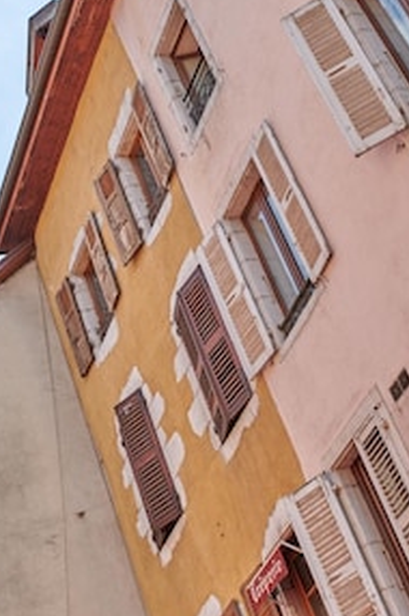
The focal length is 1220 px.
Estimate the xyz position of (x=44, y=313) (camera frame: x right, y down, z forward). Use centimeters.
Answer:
(-216, 6, 1657)

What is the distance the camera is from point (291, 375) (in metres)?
10.8

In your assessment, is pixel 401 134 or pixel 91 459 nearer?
pixel 401 134

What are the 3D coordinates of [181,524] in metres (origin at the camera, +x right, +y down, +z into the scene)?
(-0.23, 2.25, 13.00)

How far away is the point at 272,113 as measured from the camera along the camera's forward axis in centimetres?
1091

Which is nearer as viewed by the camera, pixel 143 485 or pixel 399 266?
pixel 399 266

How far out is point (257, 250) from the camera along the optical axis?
11693 millimetres

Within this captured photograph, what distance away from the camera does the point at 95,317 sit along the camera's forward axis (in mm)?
15305

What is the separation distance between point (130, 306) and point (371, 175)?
511 cm

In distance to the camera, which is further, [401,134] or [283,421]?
[283,421]

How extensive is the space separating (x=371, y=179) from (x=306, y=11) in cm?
154

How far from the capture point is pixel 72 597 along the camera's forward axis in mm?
14506

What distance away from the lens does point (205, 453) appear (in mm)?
12368

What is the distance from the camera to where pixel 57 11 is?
46.7 ft

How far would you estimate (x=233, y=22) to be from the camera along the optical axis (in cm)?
1143

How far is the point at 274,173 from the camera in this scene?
10842 millimetres

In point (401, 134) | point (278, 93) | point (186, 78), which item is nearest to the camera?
point (401, 134)

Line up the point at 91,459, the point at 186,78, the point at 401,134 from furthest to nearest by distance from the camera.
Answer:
the point at 91,459 > the point at 186,78 > the point at 401,134

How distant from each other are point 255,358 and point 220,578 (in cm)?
236

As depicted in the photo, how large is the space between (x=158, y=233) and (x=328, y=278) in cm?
354

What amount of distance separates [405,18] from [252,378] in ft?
12.0

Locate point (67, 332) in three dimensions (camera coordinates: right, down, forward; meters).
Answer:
(-1.76, 0.31, 15.85)

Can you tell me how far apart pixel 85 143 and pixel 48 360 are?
119 inches
